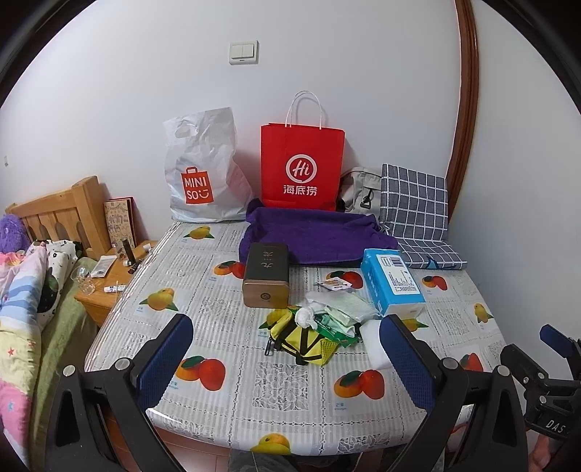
Tell me the distance between the surface at (336, 400) and the surface at (388, 180).
55.2cm
Tell me the distance between the surface at (385, 125) and the surface at (416, 122).
12.8cm
Tell me the distance between the surface at (308, 381) and the surface at (230, 248).
36.4cm
